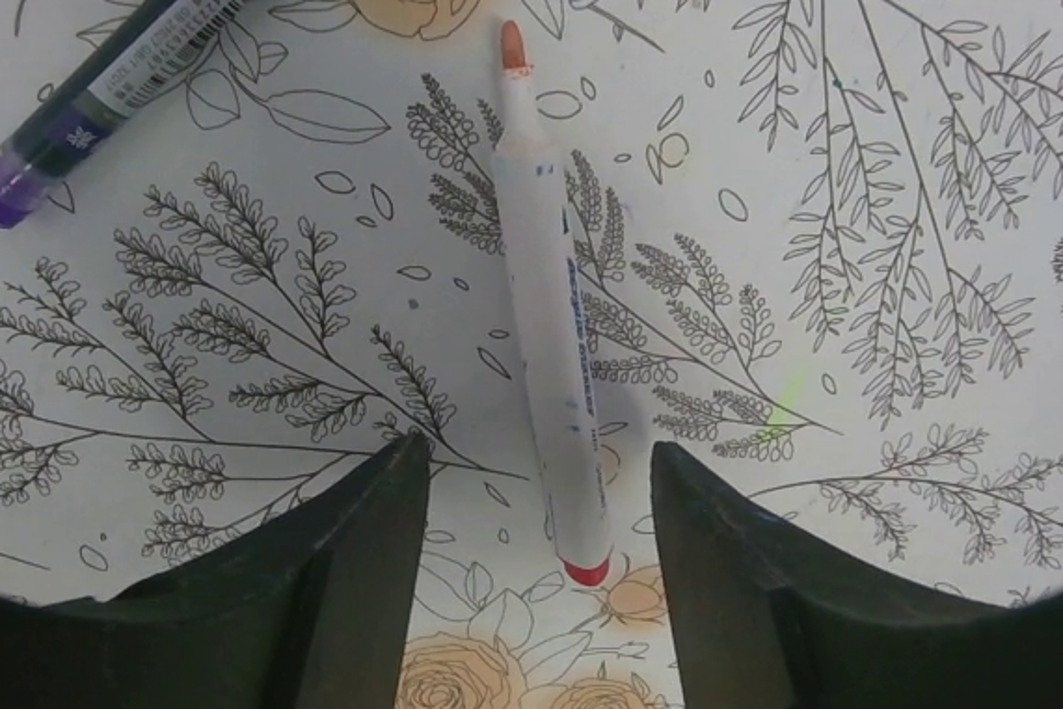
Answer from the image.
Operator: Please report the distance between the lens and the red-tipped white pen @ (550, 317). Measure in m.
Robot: 0.138
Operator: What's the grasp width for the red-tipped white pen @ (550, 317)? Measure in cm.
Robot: 1.3
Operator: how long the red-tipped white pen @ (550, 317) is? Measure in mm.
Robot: 116
